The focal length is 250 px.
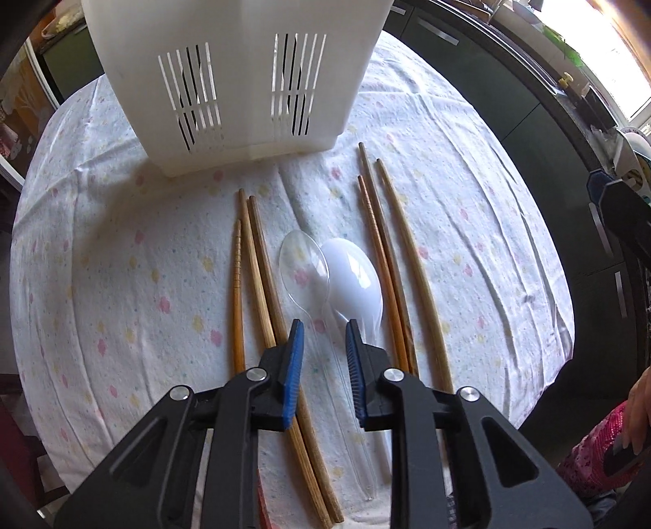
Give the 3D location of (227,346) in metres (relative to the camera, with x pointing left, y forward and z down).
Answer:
(0.053, 0.127, 0.044)

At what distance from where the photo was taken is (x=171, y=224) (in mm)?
138

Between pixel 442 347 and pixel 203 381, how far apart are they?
0.147 meters

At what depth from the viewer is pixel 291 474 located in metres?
0.111

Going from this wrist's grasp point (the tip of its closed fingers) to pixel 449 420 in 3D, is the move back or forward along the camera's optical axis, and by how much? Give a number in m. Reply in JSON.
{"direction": "back", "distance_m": 0.069}

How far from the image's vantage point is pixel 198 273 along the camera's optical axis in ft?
0.440

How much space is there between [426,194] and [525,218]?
139 millimetres

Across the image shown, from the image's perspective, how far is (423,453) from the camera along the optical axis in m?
0.044

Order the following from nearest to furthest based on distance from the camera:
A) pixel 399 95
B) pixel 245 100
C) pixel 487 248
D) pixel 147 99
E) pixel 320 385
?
pixel 147 99 → pixel 245 100 → pixel 320 385 → pixel 487 248 → pixel 399 95

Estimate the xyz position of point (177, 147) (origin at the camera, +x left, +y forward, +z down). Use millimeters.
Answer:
(89, 121, -72)

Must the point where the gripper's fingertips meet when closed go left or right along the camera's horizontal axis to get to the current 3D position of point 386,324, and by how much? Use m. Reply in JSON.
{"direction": "right", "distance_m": 0.038}

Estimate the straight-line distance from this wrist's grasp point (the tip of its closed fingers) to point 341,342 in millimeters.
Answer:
16

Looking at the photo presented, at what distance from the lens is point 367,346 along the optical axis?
9.6 centimetres

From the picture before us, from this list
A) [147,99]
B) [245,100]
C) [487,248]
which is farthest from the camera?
[487,248]

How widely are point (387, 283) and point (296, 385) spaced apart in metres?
0.089

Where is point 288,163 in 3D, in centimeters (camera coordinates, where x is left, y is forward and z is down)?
(2.4, 16.2, -7.1)

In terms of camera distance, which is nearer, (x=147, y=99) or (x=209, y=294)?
(x=147, y=99)

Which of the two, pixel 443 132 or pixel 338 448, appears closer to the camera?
pixel 338 448

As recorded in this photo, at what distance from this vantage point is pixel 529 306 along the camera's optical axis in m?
0.172

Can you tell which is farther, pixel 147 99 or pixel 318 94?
pixel 318 94

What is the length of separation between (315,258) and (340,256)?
15 mm

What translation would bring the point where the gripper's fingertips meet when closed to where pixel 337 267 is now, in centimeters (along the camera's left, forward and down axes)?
(-0.9, 1.5, -3.5)

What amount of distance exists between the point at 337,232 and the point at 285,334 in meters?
0.070

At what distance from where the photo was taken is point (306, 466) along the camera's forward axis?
0.112 metres

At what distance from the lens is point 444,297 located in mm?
158

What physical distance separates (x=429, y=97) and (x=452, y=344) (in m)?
0.261

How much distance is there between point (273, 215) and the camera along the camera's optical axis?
15.2cm
